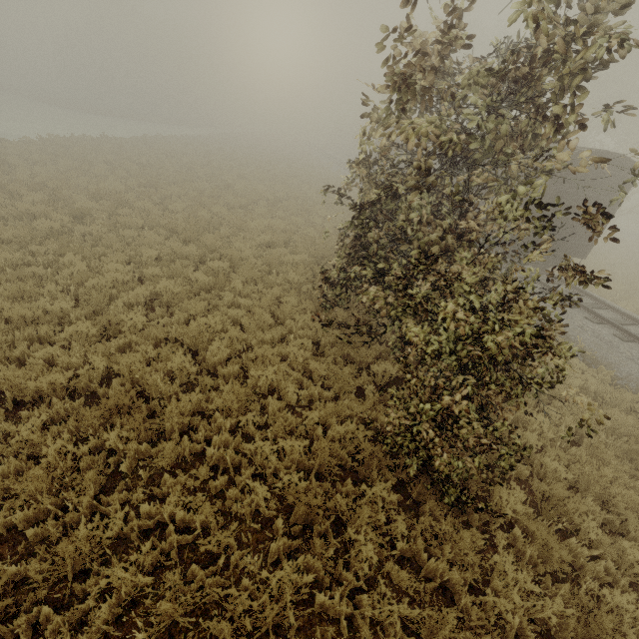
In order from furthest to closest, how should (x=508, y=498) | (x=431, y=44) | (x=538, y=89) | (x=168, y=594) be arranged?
(x=431, y=44)
(x=508, y=498)
(x=538, y=89)
(x=168, y=594)

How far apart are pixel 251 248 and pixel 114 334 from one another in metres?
6.47

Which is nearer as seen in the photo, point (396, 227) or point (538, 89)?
point (538, 89)

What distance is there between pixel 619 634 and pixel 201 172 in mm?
26276

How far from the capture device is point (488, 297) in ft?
11.6

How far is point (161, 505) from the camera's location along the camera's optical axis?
444cm

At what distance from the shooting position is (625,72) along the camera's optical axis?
78.7ft

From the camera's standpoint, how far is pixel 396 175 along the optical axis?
681cm

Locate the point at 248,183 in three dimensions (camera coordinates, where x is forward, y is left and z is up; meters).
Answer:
(21.88, 4.89, 9.33)

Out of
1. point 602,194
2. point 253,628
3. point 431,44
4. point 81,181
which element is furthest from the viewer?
point 81,181

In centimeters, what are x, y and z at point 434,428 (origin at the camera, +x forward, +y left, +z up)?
(413, -149, -141)

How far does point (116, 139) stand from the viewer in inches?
1110

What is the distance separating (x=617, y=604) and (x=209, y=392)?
679 cm

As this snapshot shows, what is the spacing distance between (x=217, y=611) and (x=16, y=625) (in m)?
1.91

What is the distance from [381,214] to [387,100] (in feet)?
7.02

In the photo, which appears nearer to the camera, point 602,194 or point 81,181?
point 602,194

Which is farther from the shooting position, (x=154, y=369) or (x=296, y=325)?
(x=296, y=325)

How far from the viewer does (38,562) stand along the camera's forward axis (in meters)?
3.64

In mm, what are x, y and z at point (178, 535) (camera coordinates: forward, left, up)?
(4215, 1864, -2852)

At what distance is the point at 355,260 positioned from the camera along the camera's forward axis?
836cm

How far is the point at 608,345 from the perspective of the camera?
32.7ft
